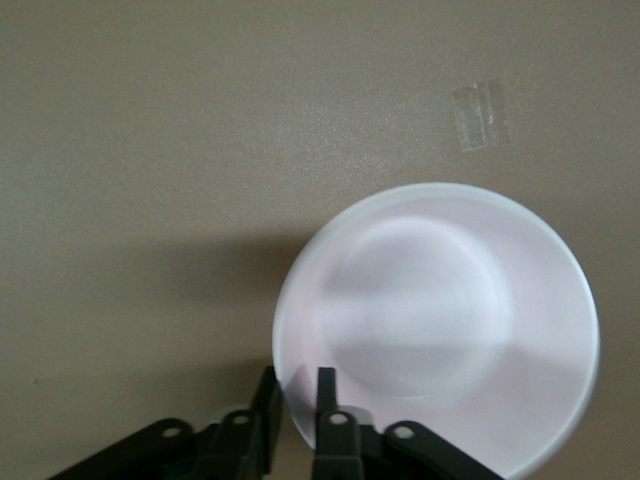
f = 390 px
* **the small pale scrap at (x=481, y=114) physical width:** 22 mm
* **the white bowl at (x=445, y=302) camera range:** 176 mm
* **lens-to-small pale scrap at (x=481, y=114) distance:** 177 mm
